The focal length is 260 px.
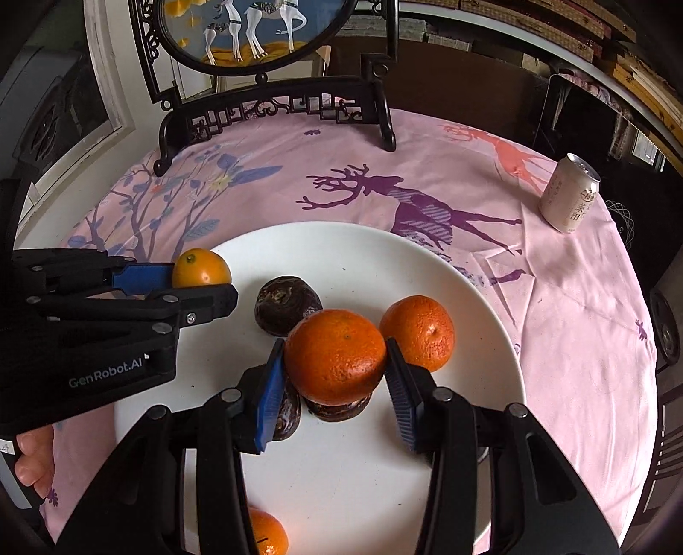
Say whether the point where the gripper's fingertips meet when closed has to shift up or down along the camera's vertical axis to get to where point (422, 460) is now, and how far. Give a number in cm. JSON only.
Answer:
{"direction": "down", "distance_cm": 7.0}

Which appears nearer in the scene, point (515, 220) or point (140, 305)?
point (140, 305)

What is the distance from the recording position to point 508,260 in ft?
0.67

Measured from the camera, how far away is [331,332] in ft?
0.34

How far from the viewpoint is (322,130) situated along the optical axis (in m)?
0.37

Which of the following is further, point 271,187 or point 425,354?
point 271,187

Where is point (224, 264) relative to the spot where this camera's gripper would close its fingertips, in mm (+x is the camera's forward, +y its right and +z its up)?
(7, -64, 44)

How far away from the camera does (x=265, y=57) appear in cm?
27.0

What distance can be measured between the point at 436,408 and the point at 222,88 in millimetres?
1539

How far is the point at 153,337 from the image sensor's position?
61mm

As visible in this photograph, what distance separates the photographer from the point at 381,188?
0.27 m

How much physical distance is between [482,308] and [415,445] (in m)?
0.11

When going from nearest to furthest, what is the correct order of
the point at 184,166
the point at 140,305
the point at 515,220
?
1. the point at 140,305
2. the point at 515,220
3. the point at 184,166

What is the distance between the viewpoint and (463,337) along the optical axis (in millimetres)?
150

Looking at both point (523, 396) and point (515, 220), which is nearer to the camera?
point (523, 396)

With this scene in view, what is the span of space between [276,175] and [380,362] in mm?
259

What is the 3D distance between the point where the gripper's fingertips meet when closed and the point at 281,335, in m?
0.05

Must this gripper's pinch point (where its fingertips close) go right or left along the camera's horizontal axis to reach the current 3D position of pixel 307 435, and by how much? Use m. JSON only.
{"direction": "left", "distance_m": 0.019}

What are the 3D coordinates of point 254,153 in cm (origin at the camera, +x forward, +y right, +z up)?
(32.9, -11.8, 17.7)

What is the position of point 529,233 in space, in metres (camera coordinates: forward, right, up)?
(0.228, 0.210, 0.049)

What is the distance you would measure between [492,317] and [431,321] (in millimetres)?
48

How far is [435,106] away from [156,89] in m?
0.89

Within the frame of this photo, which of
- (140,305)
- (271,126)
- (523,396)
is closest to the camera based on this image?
(140,305)

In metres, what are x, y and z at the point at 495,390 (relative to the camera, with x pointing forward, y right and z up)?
(0.126, 0.094, -0.067)

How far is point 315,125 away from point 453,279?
0.36m

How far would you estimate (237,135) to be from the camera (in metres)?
0.38

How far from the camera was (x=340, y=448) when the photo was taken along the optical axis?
0.423ft
